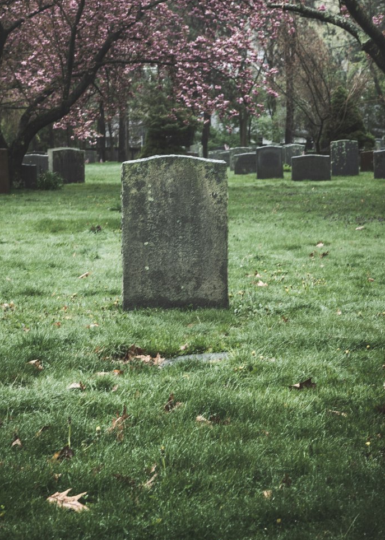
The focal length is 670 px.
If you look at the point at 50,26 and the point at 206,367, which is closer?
the point at 206,367

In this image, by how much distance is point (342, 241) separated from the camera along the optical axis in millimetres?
10281

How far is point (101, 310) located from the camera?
20.6ft

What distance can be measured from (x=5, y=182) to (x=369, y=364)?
16.1m

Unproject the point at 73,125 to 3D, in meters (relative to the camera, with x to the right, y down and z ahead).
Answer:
(-4.63, -5.62, 25.71)

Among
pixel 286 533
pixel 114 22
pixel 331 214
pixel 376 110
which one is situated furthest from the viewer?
pixel 376 110

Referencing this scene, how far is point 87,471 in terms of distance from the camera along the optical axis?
3363 mm

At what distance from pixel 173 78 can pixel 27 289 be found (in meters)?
16.3

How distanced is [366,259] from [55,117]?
1434cm

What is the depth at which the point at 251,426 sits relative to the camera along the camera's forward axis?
3903 mm

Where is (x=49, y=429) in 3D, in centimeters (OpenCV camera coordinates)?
(-80, 89, 380)

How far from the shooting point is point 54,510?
306 cm

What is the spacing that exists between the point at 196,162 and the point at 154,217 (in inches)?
24.9

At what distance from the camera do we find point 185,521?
118 inches

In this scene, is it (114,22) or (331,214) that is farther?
(114,22)

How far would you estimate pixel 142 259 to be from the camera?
6200 millimetres

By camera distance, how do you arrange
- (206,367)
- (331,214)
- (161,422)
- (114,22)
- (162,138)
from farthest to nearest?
1. (162,138)
2. (114,22)
3. (331,214)
4. (206,367)
5. (161,422)

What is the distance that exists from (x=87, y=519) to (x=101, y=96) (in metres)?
22.2

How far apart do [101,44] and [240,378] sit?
19.3 meters

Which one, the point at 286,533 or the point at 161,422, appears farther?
the point at 161,422

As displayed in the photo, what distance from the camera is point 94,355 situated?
16.4ft

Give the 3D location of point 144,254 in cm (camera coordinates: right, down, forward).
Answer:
(-44, -14, 620)

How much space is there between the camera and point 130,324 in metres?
5.76
